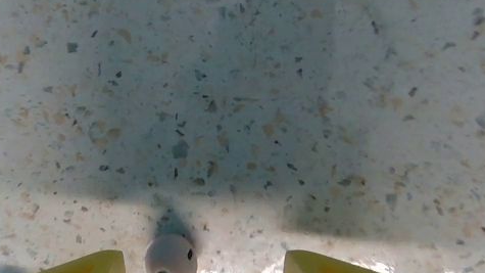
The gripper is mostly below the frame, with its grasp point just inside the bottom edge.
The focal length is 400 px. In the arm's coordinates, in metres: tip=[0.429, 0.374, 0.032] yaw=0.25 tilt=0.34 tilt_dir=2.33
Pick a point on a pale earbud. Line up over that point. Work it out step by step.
Pale earbud: at (172, 266)
Going straight down, the gripper lands at: (213, 238)
Offset right in the picture ≈ -0.008 m
Offset up in the picture ≈ -0.001 m
Picture right, in the arm's axes = (cos(yaw), sin(yaw)) = (cos(0.25), sin(0.25)) = (0.969, 0.247)
Picture up, in the arm's axes = (-sin(yaw), cos(yaw)) = (-0.247, 0.969)
Move = offset right · picture right + offset up · picture up = -0.008 · (0.969, 0.247) + (-0.001) · (-0.247, 0.969) = (-0.008, -0.003) m
New position = tip + move = (0.429, 0.374) + (-0.008, -0.003) = (0.421, 0.371) m
Length of the move = √((-0.008)² + (-0.003)²) = 0.009 m
Lined up already (within 0.02 m)? 0.009 < 0.02, so yes
